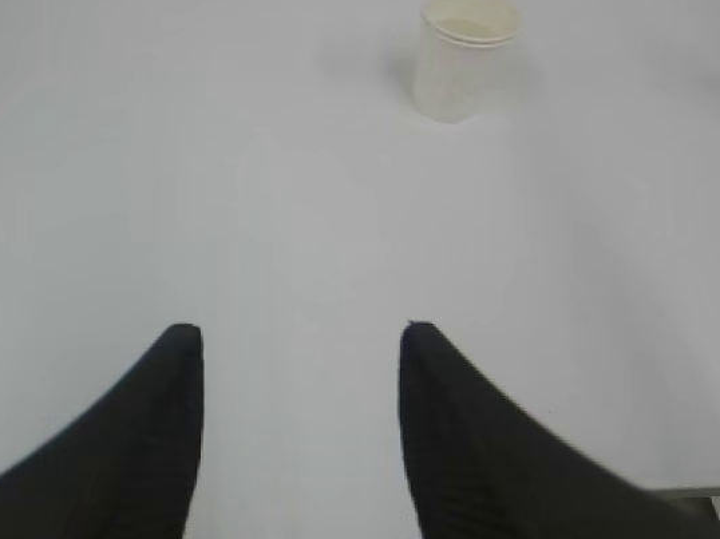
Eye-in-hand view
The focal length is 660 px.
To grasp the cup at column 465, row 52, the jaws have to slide right.
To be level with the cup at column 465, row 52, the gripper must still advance 383 mm.
